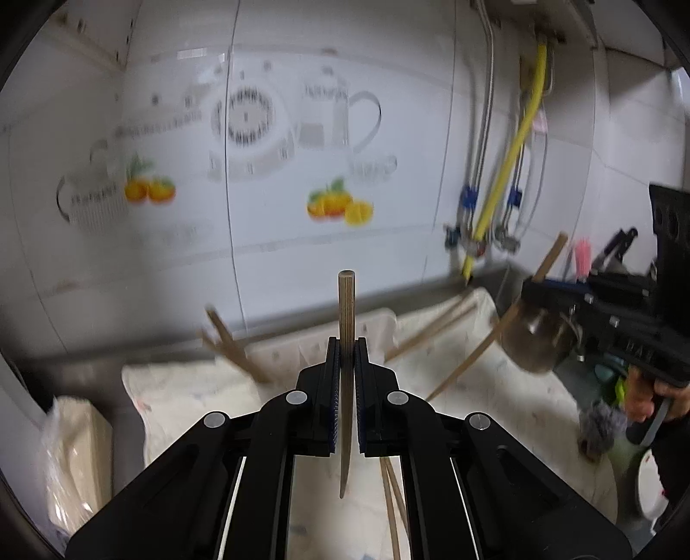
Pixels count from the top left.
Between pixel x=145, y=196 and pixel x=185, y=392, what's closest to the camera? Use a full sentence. Out of pixel x=145, y=196 and pixel x=185, y=392, closest to the camera is pixel x=145, y=196.
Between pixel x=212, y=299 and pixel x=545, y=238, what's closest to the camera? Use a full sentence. Out of pixel x=212, y=299 and pixel x=545, y=238, closest to the camera is pixel x=212, y=299.
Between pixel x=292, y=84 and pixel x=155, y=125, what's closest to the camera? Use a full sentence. Out of pixel x=292, y=84 and pixel x=155, y=125, closest to the camera is pixel x=155, y=125.
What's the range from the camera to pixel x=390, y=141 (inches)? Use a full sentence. In this image, the depth of pixel x=390, y=141 is roughly 13.0 inches.
